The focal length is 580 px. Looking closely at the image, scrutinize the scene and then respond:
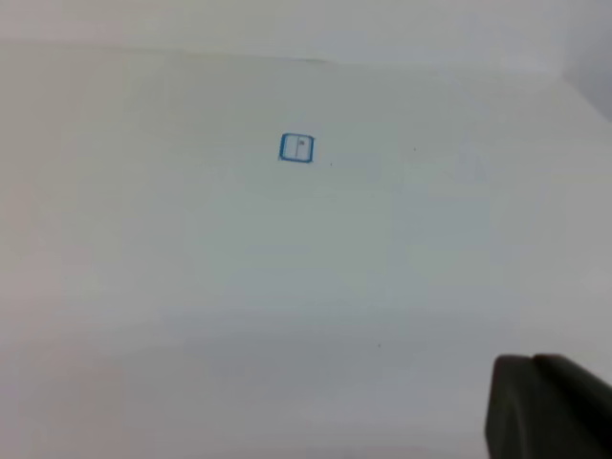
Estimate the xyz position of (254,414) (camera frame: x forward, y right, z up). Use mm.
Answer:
(279, -19, -80)

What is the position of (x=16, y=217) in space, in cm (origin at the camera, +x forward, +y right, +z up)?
(35.6, -16.9, 1.8)

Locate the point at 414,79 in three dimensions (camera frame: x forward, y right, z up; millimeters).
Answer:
(586, 119, 167)

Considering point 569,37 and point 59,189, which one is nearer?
point 59,189

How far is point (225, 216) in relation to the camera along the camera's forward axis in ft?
1.265

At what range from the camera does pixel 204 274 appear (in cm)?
34.3

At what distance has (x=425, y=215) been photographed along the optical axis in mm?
419

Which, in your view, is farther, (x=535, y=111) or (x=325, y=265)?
(x=535, y=111)

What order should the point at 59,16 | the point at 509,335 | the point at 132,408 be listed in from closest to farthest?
1. the point at 132,408
2. the point at 509,335
3. the point at 59,16

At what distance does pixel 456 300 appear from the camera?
35.8 cm

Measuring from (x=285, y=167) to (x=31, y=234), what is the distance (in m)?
0.183

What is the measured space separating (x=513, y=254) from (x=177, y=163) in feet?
0.803

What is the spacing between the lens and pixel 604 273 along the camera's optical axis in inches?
15.66

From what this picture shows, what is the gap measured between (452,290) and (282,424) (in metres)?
0.148

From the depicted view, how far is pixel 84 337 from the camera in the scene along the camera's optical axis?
29.8 cm

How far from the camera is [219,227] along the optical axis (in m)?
0.377

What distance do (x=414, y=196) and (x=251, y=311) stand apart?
173mm

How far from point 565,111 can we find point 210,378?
464 mm

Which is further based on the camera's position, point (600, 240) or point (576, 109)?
point (576, 109)

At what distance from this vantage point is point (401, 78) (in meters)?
0.584

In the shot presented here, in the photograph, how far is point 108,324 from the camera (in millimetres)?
306

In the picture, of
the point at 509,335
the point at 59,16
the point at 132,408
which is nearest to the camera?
the point at 132,408

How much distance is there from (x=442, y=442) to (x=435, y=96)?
14.77 inches
